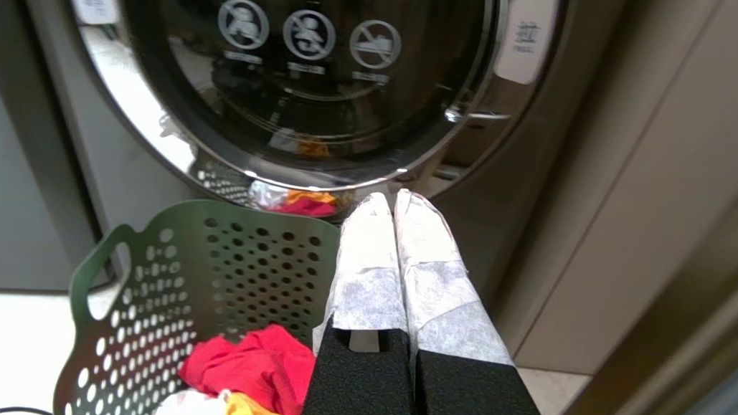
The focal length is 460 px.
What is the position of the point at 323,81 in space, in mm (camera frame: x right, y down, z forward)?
(-56, -152, 559)

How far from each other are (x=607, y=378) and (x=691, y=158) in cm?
36.7

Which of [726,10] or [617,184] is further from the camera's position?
[617,184]

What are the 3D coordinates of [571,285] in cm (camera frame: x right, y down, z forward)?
(32.4, 12.6, 74.7)

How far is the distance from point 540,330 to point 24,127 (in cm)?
88.2

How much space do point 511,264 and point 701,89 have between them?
0.39 meters

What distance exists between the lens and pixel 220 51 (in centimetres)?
53.8

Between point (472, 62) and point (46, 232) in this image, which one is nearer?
point (472, 62)

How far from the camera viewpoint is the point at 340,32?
0.52m

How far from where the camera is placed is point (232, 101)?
57.6 cm

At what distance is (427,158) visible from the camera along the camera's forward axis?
0.61 meters

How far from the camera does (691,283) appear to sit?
0.29 meters

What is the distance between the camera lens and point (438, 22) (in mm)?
521

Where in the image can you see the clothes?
[237, 400]

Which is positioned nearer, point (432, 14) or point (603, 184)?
point (432, 14)

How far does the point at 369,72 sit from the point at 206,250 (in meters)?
0.33

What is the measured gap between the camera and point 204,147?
1.963 feet

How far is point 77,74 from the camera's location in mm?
563
